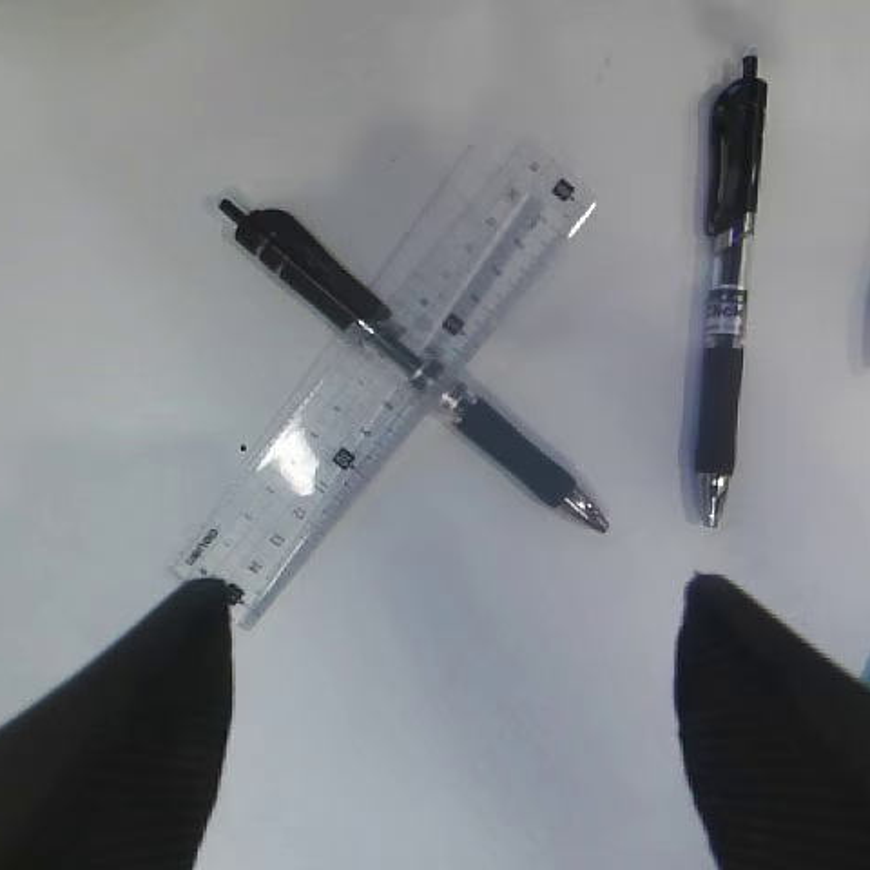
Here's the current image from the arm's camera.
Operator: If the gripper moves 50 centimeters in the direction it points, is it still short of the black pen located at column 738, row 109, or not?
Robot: no
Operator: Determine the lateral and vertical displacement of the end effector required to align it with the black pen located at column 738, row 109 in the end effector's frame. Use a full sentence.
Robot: It's 8.8 centimeters to the right and 5.9 centimeters up in the gripper's frame.
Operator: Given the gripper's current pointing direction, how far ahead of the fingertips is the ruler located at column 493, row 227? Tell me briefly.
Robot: 16.3 centimeters from the fingertips.
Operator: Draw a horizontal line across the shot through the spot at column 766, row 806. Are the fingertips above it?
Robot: Yes.
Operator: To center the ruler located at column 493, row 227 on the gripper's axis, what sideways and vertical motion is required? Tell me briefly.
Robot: Move 1.3 centimeters to the right and 2.8 centimeters up.
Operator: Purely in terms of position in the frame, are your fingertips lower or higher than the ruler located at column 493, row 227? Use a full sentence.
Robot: In the frame, the fingertips appear lower than the ruler located at column 493, row 227.
